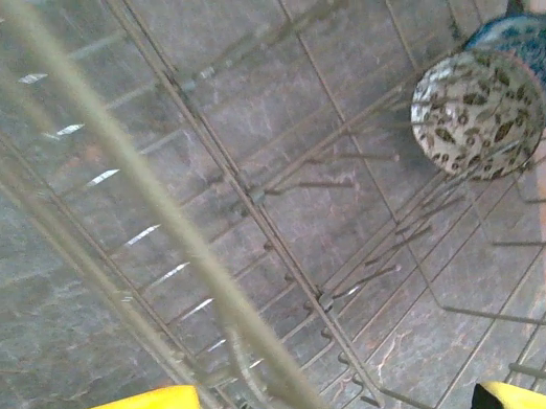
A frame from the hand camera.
To reach the horizontal middle of the picture, the dish rack located at column 392, row 276 must slide left.
The side of the image the blue-and-white ceramic bowl located at column 535, row 37 must move toward to reach the dish rack located at column 392, row 276 is the left.
The way the dish rack located at column 392, row 276 must go, vertically in the frame, to land at the blue-and-white ceramic bowl located at column 535, row 37 is up.
